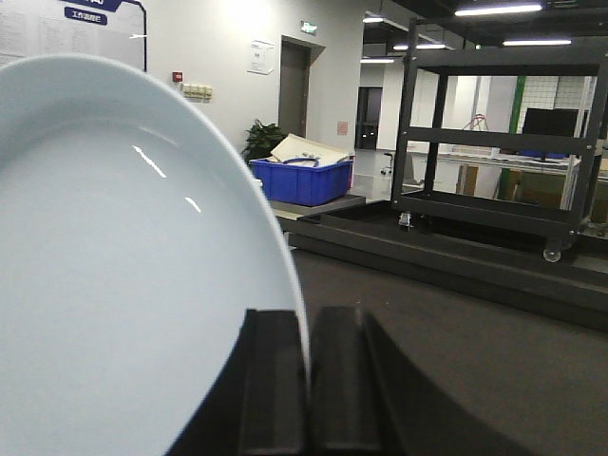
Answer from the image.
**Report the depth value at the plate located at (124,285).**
16.4 cm

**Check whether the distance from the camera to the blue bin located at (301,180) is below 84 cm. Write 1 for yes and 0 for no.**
0

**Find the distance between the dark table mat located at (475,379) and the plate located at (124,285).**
68.0 cm

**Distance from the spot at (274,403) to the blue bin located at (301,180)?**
177.1 cm

